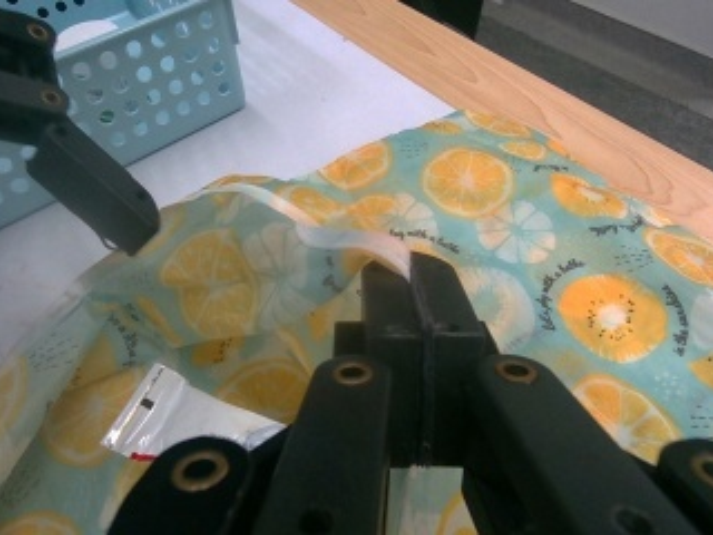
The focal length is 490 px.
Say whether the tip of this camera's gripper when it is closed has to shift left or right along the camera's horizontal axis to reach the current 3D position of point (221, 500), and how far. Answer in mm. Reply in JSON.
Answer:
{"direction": "left", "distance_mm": 24}

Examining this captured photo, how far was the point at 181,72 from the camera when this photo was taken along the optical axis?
0.291 meters

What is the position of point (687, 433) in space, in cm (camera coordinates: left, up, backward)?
(-13.9, -7.0, -20.1)

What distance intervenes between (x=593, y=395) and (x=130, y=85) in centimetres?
29.0

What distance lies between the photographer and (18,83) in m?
0.136

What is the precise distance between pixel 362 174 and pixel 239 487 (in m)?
0.251

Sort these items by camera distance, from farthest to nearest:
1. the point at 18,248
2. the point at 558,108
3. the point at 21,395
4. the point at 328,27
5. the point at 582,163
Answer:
the point at 328,27
the point at 558,108
the point at 582,163
the point at 18,248
the point at 21,395

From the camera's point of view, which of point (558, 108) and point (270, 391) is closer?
point (270, 391)

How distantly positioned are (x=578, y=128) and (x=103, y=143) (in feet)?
1.038

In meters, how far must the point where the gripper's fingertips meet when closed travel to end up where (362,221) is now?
0.165

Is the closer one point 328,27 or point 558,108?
point 558,108

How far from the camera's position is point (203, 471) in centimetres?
5.7

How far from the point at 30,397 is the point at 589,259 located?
26.0 cm

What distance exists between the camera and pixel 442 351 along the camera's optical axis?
8.0cm

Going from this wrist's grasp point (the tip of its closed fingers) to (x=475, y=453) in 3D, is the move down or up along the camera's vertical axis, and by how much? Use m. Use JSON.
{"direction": "down", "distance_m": 0.023}

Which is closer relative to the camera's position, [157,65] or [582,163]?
[157,65]

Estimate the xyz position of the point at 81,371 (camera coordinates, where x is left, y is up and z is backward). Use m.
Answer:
(0.122, -0.046, -0.214)

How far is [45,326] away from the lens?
198 mm

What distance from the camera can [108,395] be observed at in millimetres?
221

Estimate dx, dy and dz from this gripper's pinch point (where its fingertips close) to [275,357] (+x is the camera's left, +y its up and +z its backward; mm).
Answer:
(47, -36, -114)

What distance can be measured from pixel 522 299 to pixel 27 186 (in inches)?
11.01

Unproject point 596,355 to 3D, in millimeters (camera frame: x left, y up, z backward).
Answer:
(-110, -41, -221)

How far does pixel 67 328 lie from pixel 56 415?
0.047m

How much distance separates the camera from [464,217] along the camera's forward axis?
10.72 inches

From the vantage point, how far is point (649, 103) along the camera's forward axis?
1.299m

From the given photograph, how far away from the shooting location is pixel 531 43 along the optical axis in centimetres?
149.3

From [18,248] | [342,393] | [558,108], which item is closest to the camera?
[342,393]
